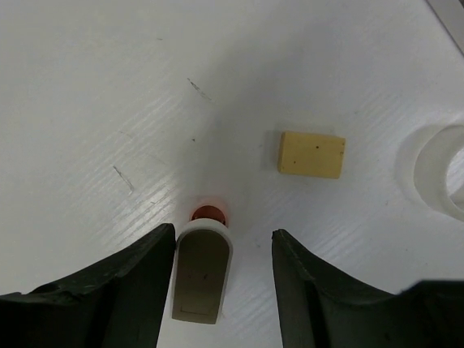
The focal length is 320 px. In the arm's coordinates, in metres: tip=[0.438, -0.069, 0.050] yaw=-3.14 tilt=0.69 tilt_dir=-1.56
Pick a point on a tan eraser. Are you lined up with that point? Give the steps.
Tan eraser: at (311, 154)
Spot straight below the gripper: (221, 233)
Gap right in the image ≈ 0.046 m
Gap up in the image ≈ 0.035 m
Image right, in the arm's axes = (cos(yaw), sin(yaw)) = (cos(-3.14), sin(-3.14)) = (-1.000, -0.002)
Image up, in the arm's axes = (-sin(yaw), cos(yaw)) = (0.002, -1.000)
Move = gap right × image right + gap up × image up = 0.046 × (-1.000, -0.002) + 0.035 × (0.002, -1.000) = (-0.046, -0.035) m
Target = tip + move = (0.438, -0.069) + (-0.046, -0.035) = (0.392, -0.104) m
Length of the move = √((-0.046)² + (-0.035)²) = 0.058 m
Lined up (within 0.02 m)? 0.058 ≥ 0.02, so no
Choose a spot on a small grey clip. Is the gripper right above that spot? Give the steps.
Small grey clip: at (203, 274)
Spot straight below the gripper: (221, 233)
Gap right in the image ≈ -0.009 m
Gap up in the image ≈ -0.022 m
Image right, in the arm's axes = (cos(yaw), sin(yaw)) = (cos(-3.14), sin(-3.14)) = (-1.000, -0.002)
Image up, in the arm's axes = (-sin(yaw), cos(yaw)) = (0.002, -1.000)
Move = gap right × image right + gap up × image up = -0.009 × (-1.000, -0.002) + (-0.022) × (0.002, -1.000) = (0.009, 0.022) m
Target = tip + move = (0.438, -0.069) + (0.009, 0.022) = (0.447, -0.047) m
Length of the move = √(0.009² + 0.022²) = 0.024 m
Lined up (within 0.02 m)? 0.024 ≥ 0.02, so no
